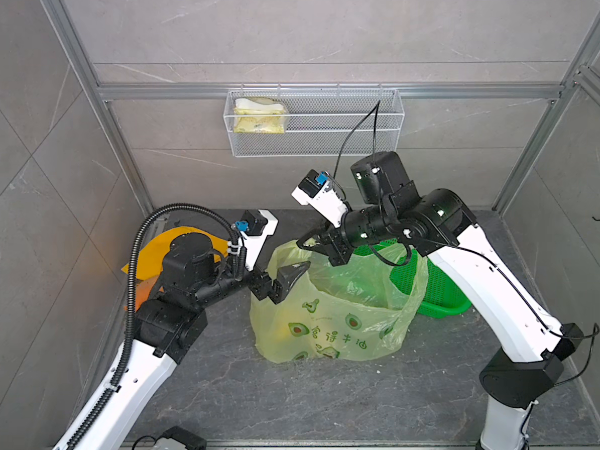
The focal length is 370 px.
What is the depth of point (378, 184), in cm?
50.8
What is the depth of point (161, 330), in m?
0.478
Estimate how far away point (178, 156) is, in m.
1.109
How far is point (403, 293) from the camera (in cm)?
79.2
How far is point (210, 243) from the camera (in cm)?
50.1
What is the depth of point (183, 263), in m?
0.471
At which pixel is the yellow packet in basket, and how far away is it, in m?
(246, 120), 0.880 m
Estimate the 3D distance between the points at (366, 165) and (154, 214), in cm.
28.8
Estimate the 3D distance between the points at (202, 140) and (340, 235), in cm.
66.2
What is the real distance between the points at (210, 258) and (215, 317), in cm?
52.5
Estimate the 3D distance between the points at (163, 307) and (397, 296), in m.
0.493
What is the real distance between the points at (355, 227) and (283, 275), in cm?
13.3
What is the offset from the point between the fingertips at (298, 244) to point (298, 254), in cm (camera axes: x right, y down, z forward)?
0.0, 1.8, 0.7
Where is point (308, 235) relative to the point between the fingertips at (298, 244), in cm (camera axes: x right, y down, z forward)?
1.7, -1.6, -3.4
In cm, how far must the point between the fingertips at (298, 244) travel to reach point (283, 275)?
10.3
